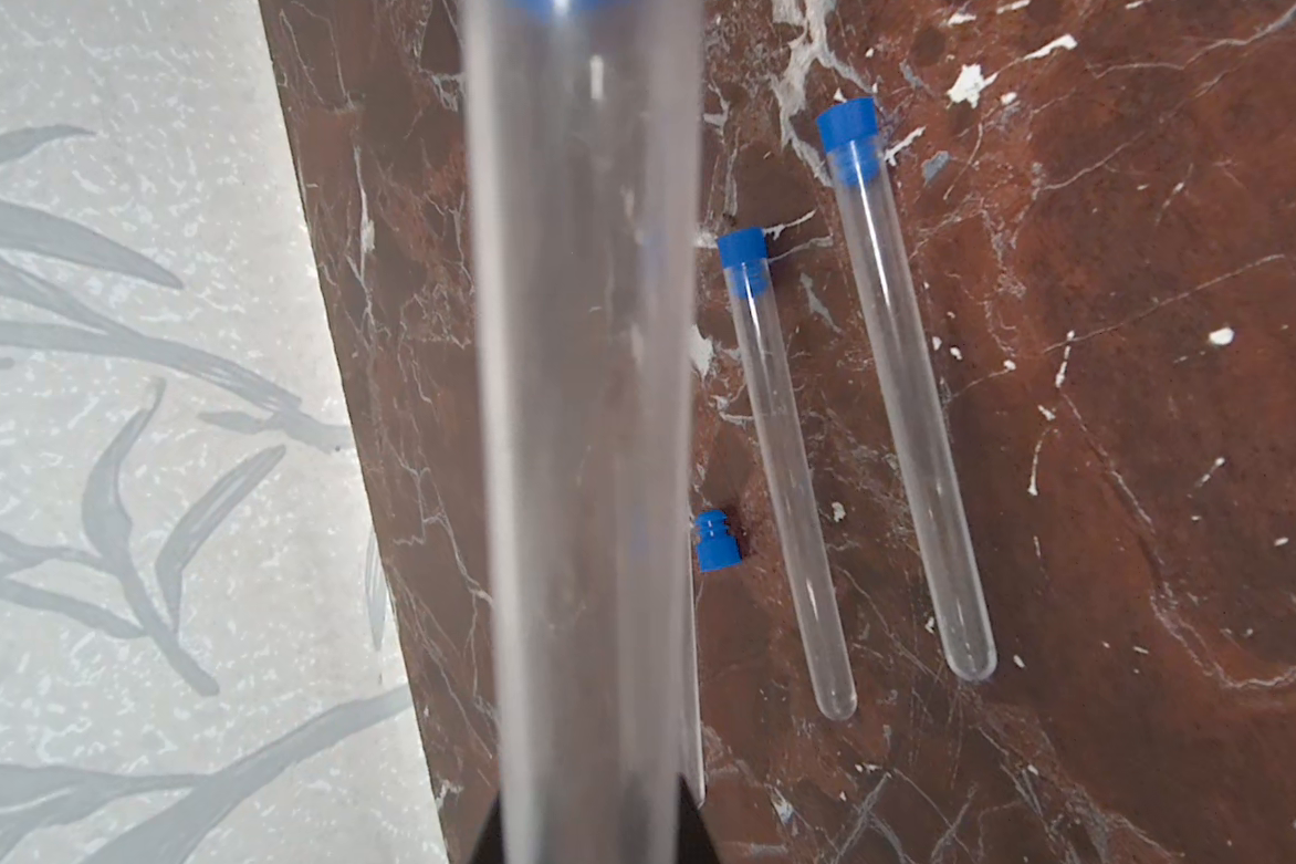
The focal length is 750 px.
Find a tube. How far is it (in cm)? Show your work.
Position in the image: (853, 121)
Edge pixels: (844, 103), (973, 681)
Apparent size = sqrt((973 - 844)**2 + (681 - 103)**2) = 592 px
Physical size ~ 16.1 cm
Depth = focal length * physical size / apparent size = 750 * 16.1 / 592 = 20.4 cm
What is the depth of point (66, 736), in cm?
48.4
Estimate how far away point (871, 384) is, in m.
0.24
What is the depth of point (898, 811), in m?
0.25
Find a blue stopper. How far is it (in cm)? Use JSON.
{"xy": [712, 531], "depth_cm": 28.6}
